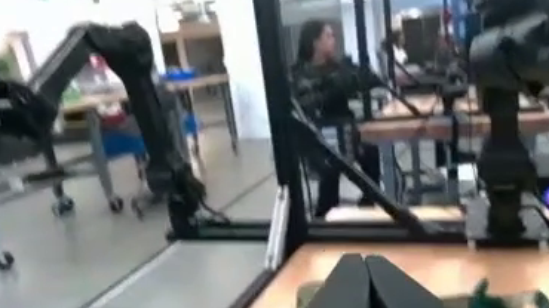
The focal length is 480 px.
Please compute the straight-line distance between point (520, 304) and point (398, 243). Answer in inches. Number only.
19.0
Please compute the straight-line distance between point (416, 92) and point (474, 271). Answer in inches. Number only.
92.4
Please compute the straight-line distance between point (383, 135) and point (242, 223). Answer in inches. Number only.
48.2
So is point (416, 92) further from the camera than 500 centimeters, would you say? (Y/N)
N
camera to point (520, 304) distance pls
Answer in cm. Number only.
31.8
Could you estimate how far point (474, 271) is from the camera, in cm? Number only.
65.9
